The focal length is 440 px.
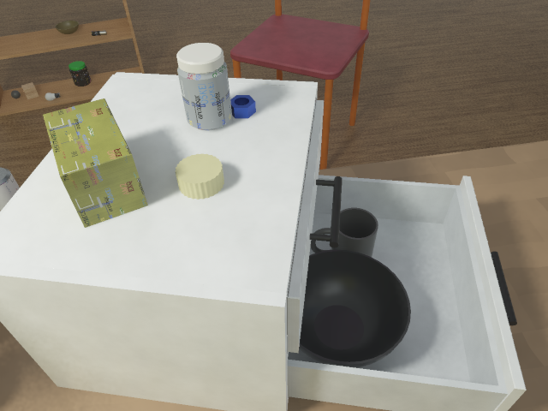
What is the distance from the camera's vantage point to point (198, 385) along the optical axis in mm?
538

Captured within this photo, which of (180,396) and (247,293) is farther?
(180,396)

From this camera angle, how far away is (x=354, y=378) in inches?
20.27

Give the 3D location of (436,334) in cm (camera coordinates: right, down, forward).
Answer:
(23.4, 18.6, 63.5)

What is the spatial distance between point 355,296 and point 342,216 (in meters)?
0.126

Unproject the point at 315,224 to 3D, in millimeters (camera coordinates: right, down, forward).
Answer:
(75, 35, 794)

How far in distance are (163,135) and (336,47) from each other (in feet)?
4.138

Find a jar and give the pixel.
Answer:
(205,86)

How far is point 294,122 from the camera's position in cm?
59.0

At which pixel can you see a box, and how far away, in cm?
(94,162), 42.4 cm

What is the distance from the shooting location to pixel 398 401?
0.541m

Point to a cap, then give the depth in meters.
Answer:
[199,175], 0.480 meters

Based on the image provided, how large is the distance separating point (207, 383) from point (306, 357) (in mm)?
153

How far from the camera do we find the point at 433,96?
2262 millimetres

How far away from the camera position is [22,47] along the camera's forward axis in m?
2.116

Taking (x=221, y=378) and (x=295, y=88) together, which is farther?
(x=295, y=88)

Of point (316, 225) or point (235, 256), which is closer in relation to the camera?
point (235, 256)

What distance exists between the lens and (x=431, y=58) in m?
2.553

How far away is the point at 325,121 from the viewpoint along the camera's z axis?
5.478 ft

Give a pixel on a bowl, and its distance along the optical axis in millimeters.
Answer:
[352, 309], 663 millimeters

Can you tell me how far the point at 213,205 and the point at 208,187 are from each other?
0.021 metres
